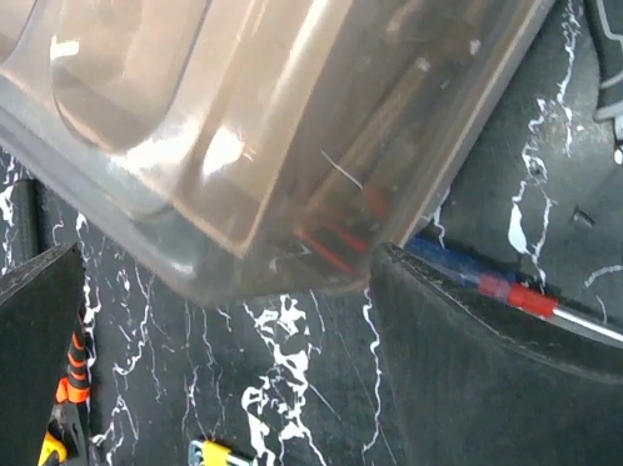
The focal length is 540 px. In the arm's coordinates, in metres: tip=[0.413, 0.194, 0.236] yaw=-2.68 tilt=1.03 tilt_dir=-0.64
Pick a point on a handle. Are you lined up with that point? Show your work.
Handle: at (607, 8)
Going straight down, the gripper lands at: (435, 209)
Gap right in the image ≈ 0.087 m
Gap up in the image ≈ 0.102 m
Image right, in the arm's axes = (cos(yaw), sin(yaw)) = (cos(-2.68), sin(-2.68)) = (-0.895, -0.445)
Image up, in the arm's axes = (-sin(yaw), cos(yaw)) = (0.445, -0.895)
Move = gap right × image right + gap up × image up = 0.087 × (-0.895, -0.445) + 0.102 × (0.445, -0.895) = (-0.032, -0.130) m
Goal = tip + move = (0.413, 0.194) + (-0.032, -0.130) = (0.381, 0.064) m
Length of the move = √((-0.032)² + (-0.130)²) = 0.134 m
Lined up (within 0.02 m)? 0.134 ≥ 0.02, so no
